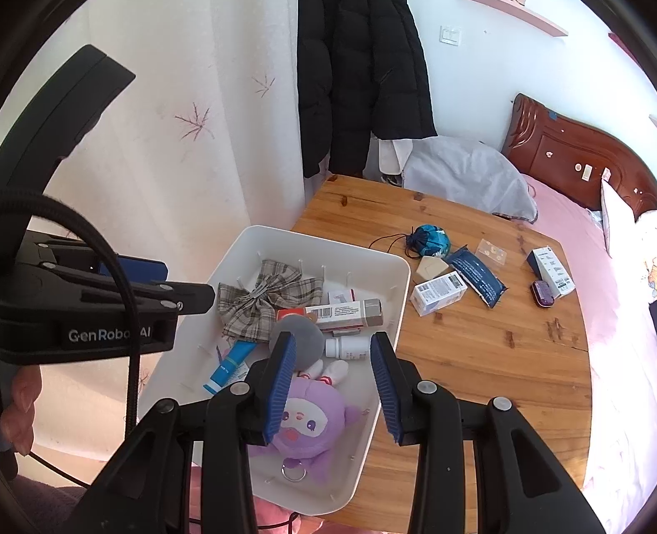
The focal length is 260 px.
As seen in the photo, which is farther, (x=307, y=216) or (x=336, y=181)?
(x=336, y=181)

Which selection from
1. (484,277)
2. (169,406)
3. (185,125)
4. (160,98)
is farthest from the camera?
(484,277)

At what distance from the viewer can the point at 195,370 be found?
270 millimetres

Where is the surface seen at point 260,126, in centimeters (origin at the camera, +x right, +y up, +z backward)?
(-10.8, 22.4, -35.4)

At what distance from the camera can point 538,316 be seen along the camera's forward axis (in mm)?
335

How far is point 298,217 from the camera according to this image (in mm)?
538

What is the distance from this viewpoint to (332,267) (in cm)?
35.2

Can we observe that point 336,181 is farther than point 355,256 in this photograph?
Yes

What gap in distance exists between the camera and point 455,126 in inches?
36.71

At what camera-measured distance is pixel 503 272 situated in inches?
15.71

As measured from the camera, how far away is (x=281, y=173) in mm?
447

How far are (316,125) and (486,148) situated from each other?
0.669 m

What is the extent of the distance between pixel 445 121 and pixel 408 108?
1.793 feet

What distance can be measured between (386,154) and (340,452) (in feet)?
2.359

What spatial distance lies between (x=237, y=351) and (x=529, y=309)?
46.9 centimetres

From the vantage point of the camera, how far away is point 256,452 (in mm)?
215

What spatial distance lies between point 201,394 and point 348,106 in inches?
27.18

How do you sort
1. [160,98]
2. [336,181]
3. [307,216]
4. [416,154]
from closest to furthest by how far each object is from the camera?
[160,98] < [307,216] < [336,181] < [416,154]

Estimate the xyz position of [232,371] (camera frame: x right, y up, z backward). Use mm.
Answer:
(-110, -120, -264)

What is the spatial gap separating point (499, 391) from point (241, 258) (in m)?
0.408

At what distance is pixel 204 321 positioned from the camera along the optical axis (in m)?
0.283

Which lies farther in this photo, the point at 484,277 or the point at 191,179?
the point at 484,277

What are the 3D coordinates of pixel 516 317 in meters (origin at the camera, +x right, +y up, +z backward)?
(0.313, -0.081, -0.338)
